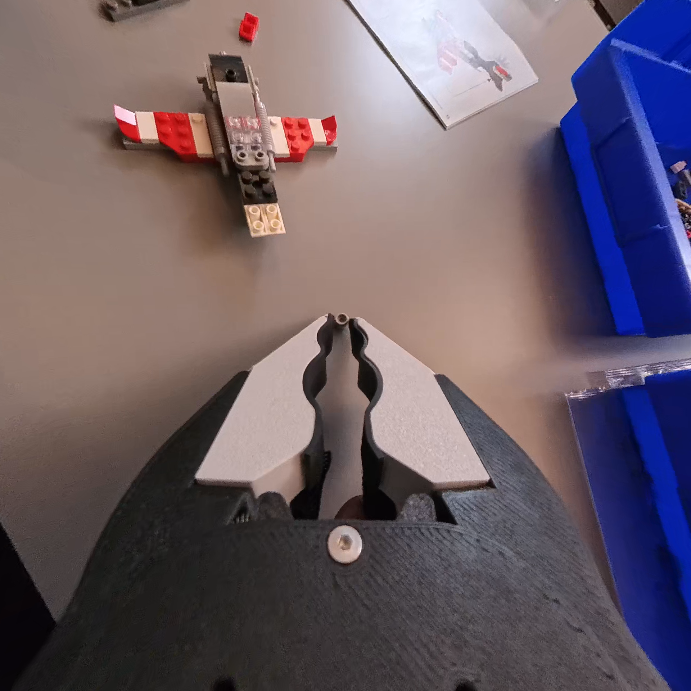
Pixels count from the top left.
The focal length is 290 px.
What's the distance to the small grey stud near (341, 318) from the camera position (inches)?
about 6.2 in
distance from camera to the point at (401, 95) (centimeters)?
about 20.5 cm
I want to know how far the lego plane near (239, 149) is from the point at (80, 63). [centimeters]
about 10.1 cm
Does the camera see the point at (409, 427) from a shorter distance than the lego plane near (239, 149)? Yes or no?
yes
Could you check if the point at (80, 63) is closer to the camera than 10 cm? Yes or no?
no
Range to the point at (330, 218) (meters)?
about 0.170 m
